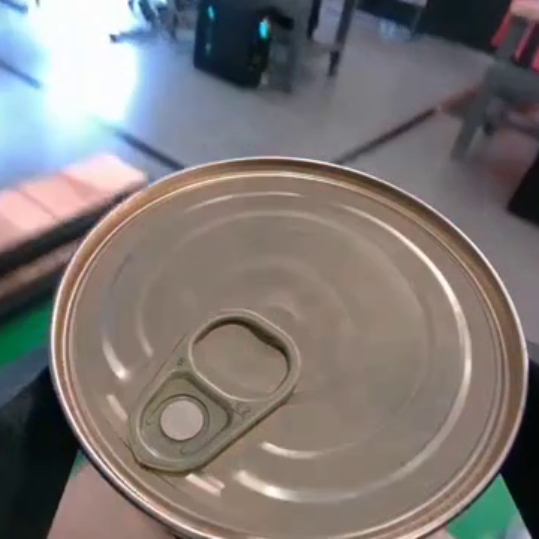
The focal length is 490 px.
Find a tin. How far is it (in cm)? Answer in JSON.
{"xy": [289, 352], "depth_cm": 8.9}
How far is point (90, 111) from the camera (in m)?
2.668
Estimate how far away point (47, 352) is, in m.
0.085
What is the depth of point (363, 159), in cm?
267.9
